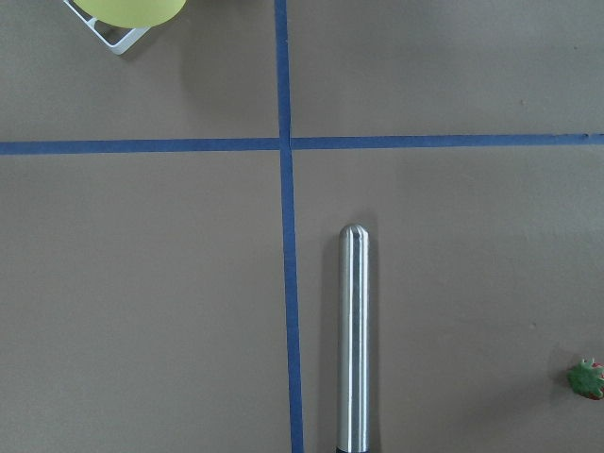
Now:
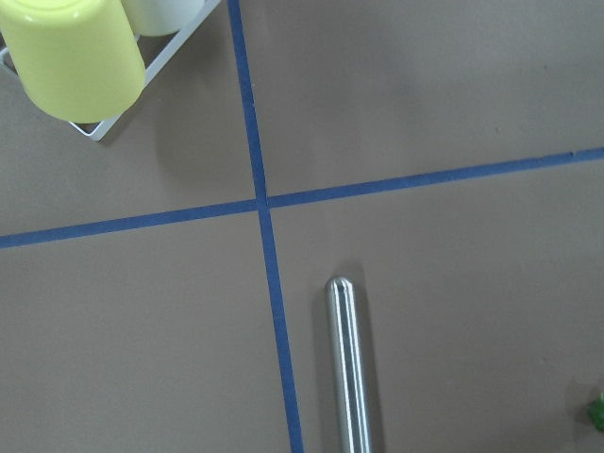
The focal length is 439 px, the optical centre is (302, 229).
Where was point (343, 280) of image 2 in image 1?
[360, 228]
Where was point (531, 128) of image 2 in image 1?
[552, 104]
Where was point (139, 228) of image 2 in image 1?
[156, 152]
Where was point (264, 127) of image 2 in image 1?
[295, 66]
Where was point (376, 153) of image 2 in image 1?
[403, 107]
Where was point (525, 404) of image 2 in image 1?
[511, 364]
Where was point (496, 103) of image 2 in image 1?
[523, 74]
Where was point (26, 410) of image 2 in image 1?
[21, 325]
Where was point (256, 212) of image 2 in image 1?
[278, 151]
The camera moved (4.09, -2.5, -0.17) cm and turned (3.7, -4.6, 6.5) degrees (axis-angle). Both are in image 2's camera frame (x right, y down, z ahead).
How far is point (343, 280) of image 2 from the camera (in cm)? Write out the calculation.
Same point in image 1: (360, 228)
Lens distortion: small
Without the rotation = (360, 228) rotated by (-3.7, 4.6, -6.5) degrees = (397, 248)
Parallax in x = 397 - 343 = 54 px
Pixels from centre = 397 - 302 = 95 px
Depth = (focal length · move right - pixels from centre · move ahead) / parallax = (439 · 4.09 - 95 · (-0.17)) / 54 = (1795.51 - (-16.15)) / 54 = 1811.66 / 54 = 33.5 cm
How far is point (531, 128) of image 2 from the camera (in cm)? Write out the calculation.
Same point in image 1: (552, 104)
Lens distortion: small
Without the rotation = (552, 104) rotated by (-3.7, 4.6, -6.5) degrees = (581, 99)
Parallax in x = 581 - 531 = 50 px
Pixels from centre = 581 - 302 = 279 px
Depth = (focal length · move right - pixels from centre · move ahead) / parallax = (439 · 4.09 - 279 · (-0.17)) / 50 = (1795.51 - (-47.43)) / 50 = 1842.94 / 50 = 36.9 cm
